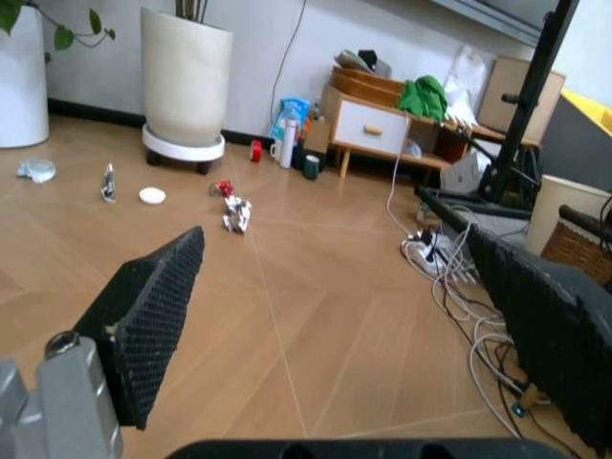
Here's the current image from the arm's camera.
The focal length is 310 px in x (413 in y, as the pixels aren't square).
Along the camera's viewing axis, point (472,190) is 186.4 cm out.
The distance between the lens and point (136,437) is 55.6 cm.
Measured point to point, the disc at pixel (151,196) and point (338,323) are 82.0 cm apart.
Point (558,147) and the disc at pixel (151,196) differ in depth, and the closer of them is the disc at pixel (151,196).
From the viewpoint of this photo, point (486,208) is 163.6 cm away.
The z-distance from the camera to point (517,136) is 162.9 cm.
